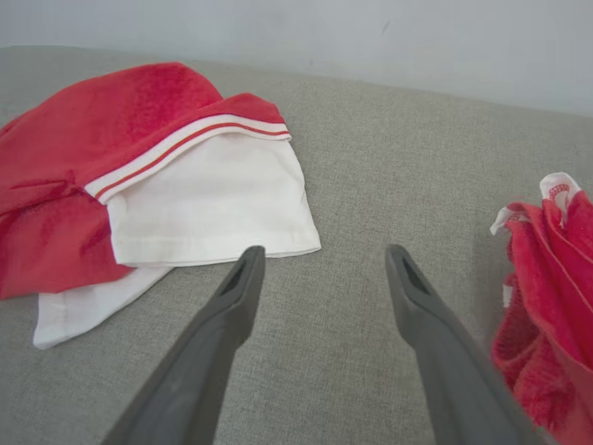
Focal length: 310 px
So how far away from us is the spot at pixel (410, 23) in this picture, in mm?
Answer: 395 millimeters, roughly.
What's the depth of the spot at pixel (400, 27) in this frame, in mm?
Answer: Depth: 403 millimeters.
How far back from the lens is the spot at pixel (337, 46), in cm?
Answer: Somewhere near 45.9 centimeters.
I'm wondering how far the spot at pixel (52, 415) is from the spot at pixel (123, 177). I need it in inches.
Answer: Roughly 5.9 inches.
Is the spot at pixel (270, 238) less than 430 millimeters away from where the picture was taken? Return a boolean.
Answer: true
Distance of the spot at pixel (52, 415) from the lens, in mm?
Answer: Depth: 194 millimeters.
